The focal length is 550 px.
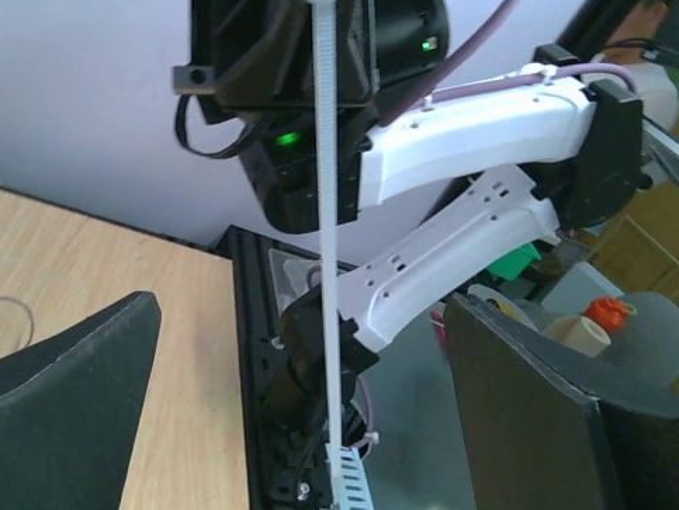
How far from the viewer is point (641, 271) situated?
356.6 cm

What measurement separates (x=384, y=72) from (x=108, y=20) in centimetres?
43.0

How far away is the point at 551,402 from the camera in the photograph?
0.086 m

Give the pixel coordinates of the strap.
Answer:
[329, 187]

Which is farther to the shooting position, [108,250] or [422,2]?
[108,250]

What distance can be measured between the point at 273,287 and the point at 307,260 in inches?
4.37

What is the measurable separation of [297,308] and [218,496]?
17.6cm

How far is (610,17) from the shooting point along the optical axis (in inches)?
27.17

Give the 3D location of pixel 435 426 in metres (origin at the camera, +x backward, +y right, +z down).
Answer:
(-0.696, 0.117, 0.212)

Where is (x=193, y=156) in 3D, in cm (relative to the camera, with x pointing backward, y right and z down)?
(-71.0, -19.2, -12.9)

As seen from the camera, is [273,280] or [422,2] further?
[273,280]

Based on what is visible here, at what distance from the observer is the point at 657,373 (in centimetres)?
144.3

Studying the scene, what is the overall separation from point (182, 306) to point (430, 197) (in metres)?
0.423

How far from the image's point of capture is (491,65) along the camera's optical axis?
722 millimetres

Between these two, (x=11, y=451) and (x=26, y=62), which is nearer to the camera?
(x=11, y=451)

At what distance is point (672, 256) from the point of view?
135.44 inches

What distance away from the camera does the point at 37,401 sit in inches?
3.11

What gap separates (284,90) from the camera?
195mm
